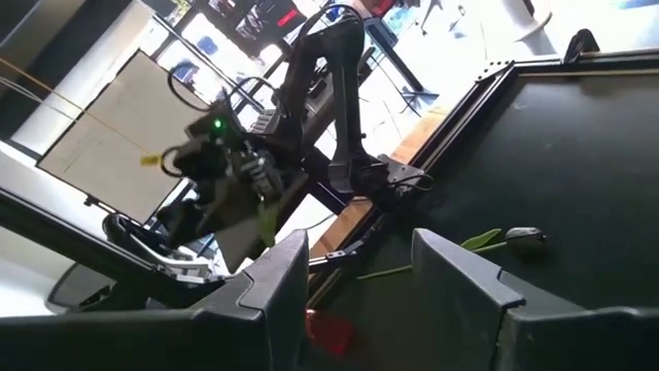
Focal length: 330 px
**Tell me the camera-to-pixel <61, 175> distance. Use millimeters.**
2755 mm.

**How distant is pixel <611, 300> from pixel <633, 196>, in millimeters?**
133 mm.

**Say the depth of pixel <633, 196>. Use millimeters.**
392 mm.

